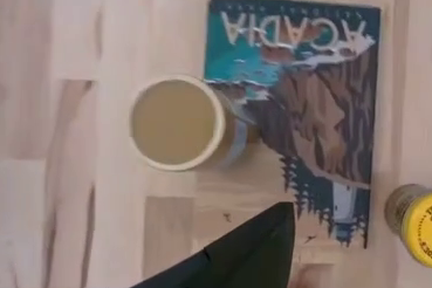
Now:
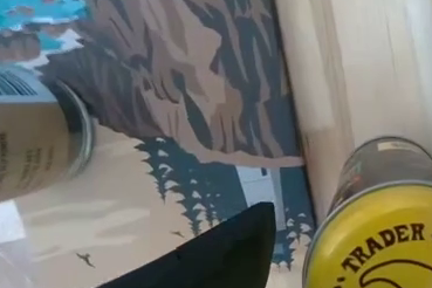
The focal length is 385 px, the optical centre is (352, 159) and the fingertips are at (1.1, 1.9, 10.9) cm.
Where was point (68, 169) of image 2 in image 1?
[225, 161]
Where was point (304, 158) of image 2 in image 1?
[370, 186]
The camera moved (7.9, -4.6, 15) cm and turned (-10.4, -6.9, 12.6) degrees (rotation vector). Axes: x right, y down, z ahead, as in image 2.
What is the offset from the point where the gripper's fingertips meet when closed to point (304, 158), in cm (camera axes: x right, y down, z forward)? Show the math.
Same point in image 1: (370, 186)
Lens distortion: small
With the camera's turn undone = (370, 186) rotated by (10.4, 6.9, -12.6) degrees = (415, 106)
Shift in x = 415 − 304 = 111 px
Pixels from centre = 415 − 352 = 63 px
Depth = (focal length × move right − pixels from centre × move ahead) ÷ shift = (385 × 7.9 − 63 × 15) ÷ 111 = (3041.5 − 945) ÷ 111 = 2096.5 ÷ 111 = 18.9 cm
Right of the camera = (x − centre x) × depth ÷ focal length = (304 − 352) × 18.9 ÷ 385 = -2.4 cm
Down from the camera = (y − centre y) × depth ÷ focal length = (158 − 159) × 18.9 ÷ 385 = 0.0 cm
From the fingertips = (right, down, depth) − fingertips = (-2.4, 0.0, 18.9) − (1.1, 1.9, 10.9) = (-3.5, -1.9, 8.0) cm
Would the fingertips close on that exact spot? no
